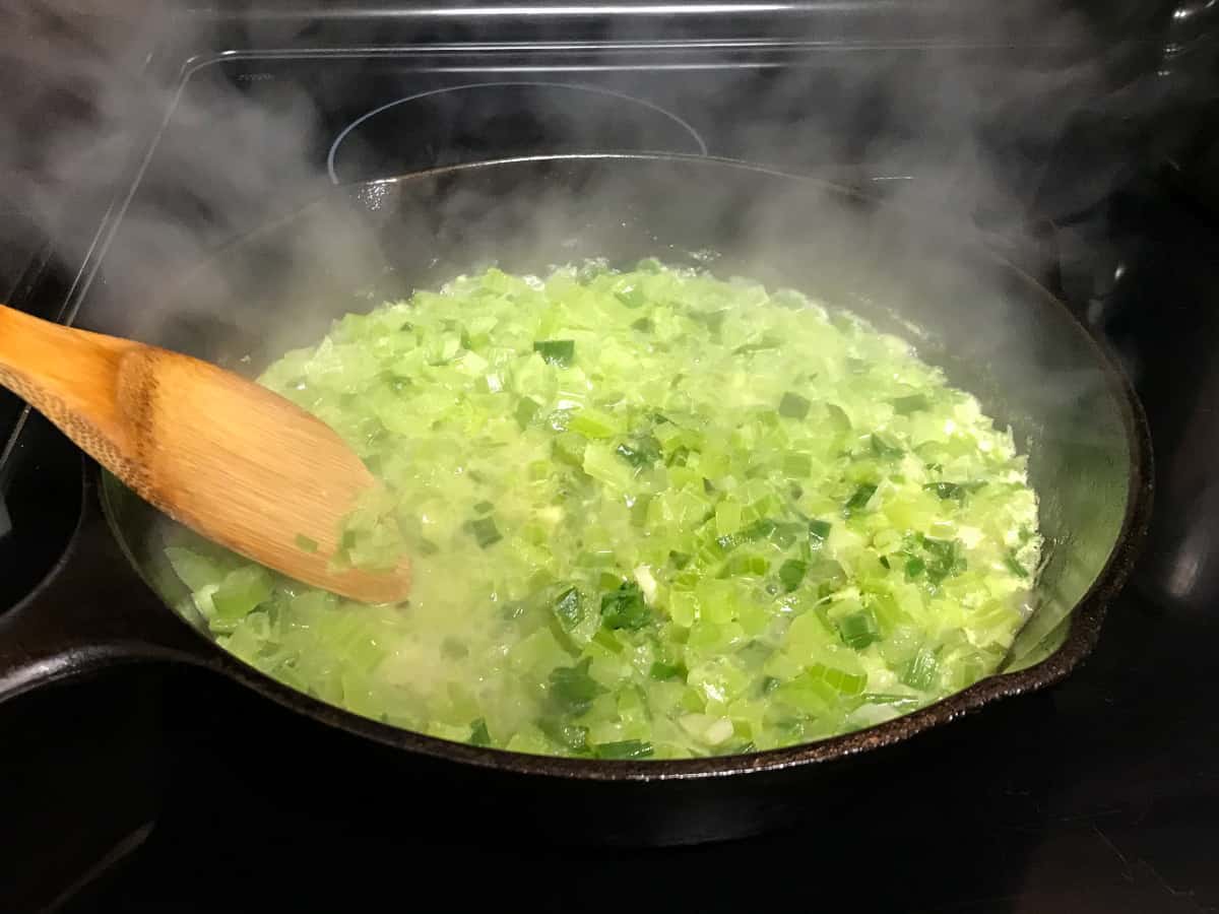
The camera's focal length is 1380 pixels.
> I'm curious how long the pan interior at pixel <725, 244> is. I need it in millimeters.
280 mm.
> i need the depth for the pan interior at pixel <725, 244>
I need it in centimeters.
I'd estimate 41.5 cm.
